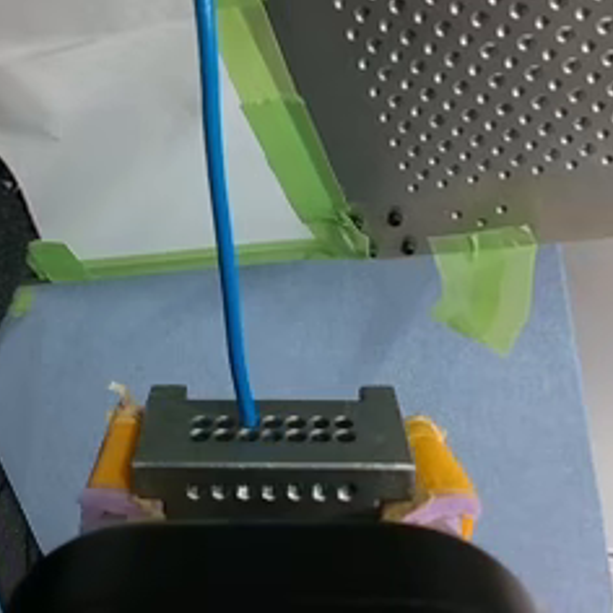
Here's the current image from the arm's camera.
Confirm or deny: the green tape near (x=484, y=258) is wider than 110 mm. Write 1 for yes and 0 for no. 0
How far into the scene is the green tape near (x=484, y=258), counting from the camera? It's roughly 562 mm from the lens.
